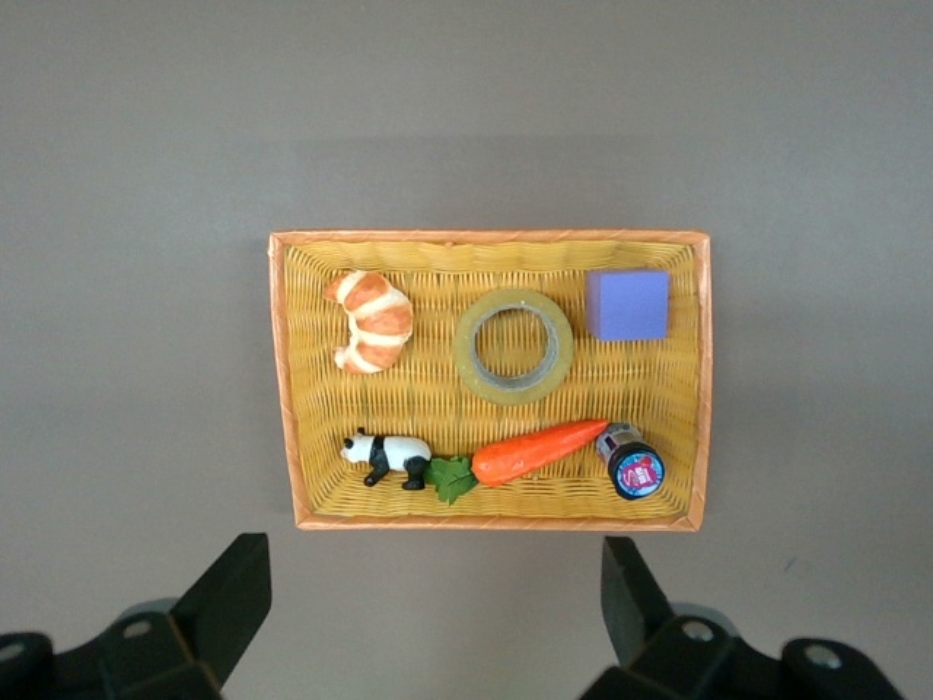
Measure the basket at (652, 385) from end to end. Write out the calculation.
Actual size ~ 39.5 cm
Endpoints: (279, 379), (710, 379)
Size in pixels = 710 - 279 = 431 px
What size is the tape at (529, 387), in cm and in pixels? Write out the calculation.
Actual size ~ 11.1 cm
Endpoints: (454, 347), (573, 347)
Size in pixels = 573 - 454 = 119 px
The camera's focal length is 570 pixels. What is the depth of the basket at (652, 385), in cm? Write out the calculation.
Depth = focal length * actual size / size in pixels = 570 * 39.5 / 431 = 52.2 cm
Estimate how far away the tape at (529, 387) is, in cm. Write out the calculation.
Depth = focal length * actual size / size in pixels = 570 * 11.1 / 119 = 53.2 cm
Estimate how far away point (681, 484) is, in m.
0.545
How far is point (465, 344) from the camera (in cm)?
52.4
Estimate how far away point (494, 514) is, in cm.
54.7
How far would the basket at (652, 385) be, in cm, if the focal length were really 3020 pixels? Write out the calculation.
Depth = focal length * actual size / size in pixels = 3020 * 39.5 / 431 = 276.8 cm
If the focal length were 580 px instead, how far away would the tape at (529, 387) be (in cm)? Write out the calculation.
Depth = focal length * actual size / size in pixels = 580 * 11.1 / 119 = 54.1 cm
